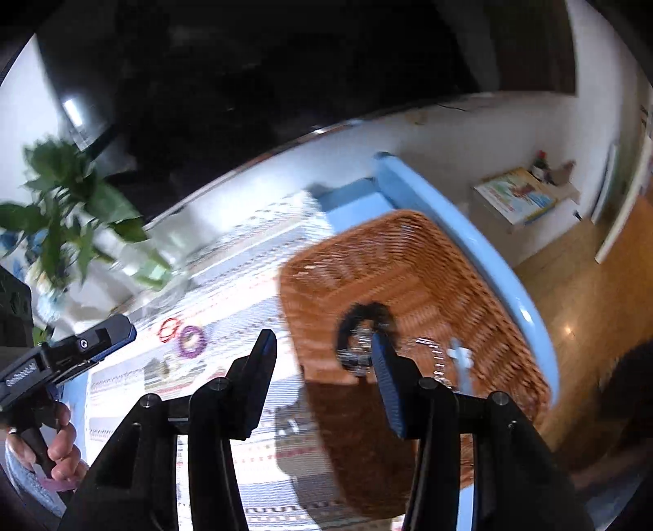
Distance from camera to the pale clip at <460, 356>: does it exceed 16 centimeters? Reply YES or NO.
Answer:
YES.
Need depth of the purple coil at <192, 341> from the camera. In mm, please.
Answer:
360 millimeters.
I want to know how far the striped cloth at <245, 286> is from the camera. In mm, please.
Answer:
392 millimeters.
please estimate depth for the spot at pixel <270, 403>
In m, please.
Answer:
0.269 meters.
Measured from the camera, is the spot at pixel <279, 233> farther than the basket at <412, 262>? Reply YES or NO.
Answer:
YES.
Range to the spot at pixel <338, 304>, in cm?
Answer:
30.7 centimeters.
